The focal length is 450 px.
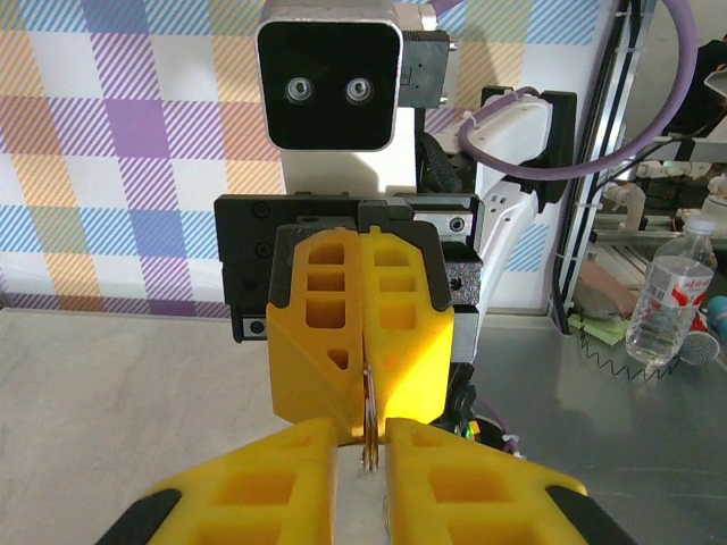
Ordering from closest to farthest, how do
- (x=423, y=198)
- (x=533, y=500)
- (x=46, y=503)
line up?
(x=533, y=500) < (x=423, y=198) < (x=46, y=503)

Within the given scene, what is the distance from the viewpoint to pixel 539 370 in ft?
2.143

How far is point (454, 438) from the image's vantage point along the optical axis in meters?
0.080

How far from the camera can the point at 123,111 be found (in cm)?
68.1

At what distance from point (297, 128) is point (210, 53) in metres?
0.589

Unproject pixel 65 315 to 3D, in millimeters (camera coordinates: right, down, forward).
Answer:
(-497, 70, 752)

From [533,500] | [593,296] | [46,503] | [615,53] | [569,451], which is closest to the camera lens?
[533,500]

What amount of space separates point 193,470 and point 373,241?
8.5 cm

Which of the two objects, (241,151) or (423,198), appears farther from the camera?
(241,151)

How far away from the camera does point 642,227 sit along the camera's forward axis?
1.140 meters

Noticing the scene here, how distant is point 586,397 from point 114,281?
810mm

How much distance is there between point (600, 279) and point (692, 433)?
0.351 meters

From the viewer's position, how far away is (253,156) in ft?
2.309

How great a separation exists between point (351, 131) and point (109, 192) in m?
0.729

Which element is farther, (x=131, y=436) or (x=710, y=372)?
(x=710, y=372)

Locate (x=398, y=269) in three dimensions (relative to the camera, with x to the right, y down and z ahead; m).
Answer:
(0.012, -0.001, 0.128)

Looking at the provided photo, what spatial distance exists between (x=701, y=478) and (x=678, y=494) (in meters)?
0.043

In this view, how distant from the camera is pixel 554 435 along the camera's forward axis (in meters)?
0.545

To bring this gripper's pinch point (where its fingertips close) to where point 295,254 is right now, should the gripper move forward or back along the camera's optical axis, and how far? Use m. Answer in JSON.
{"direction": "forward", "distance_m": 0.037}

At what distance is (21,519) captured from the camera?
434 millimetres

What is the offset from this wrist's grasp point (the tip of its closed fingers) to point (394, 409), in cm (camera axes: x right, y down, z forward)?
(0.8, -0.4, 0.9)

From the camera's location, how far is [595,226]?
1.129m

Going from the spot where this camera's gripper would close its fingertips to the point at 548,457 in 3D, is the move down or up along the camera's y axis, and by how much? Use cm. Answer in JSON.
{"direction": "down", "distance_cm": 17.8}

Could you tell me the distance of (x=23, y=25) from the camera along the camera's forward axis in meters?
0.631

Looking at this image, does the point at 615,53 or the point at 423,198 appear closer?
the point at 423,198

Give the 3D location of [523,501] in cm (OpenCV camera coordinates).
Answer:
(2.3, 3.1, 6.1)

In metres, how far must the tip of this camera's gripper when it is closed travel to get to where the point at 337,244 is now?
0.061
